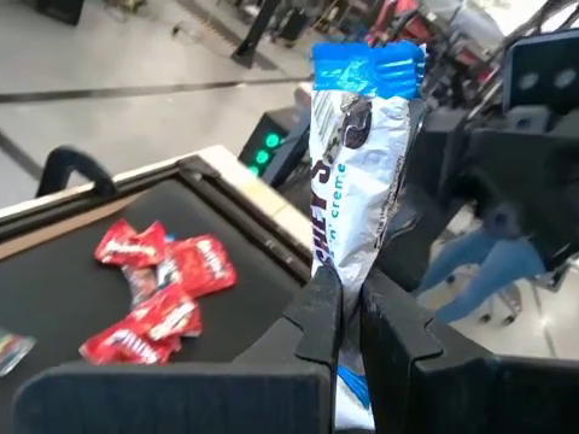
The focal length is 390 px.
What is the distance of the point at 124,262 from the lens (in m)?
0.479

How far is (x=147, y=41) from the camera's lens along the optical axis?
133.20 inches

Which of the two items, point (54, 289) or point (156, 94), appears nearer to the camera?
point (54, 289)

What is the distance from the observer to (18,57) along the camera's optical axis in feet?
7.362

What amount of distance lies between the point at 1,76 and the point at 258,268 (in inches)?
85.41

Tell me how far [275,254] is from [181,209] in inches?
6.41

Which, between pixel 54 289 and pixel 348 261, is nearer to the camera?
pixel 348 261

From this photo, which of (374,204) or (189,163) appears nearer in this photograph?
(374,204)

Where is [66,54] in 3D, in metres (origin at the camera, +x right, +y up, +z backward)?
(-1.399, 1.023, -2.537)

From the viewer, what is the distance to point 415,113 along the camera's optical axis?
9.0 cm

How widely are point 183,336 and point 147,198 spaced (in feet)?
0.734

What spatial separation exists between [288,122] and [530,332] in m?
2.459

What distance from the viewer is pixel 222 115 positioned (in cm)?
310.7

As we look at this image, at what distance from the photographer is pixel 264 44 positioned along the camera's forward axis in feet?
16.673

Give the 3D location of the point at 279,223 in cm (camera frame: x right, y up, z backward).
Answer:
(-1.8, -1.2, -73.1)

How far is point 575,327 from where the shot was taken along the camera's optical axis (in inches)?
134.08

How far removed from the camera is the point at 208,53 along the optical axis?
3991 millimetres

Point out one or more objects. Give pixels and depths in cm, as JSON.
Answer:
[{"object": "blue-and-white bar", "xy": [355, 144], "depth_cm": 9.0}]
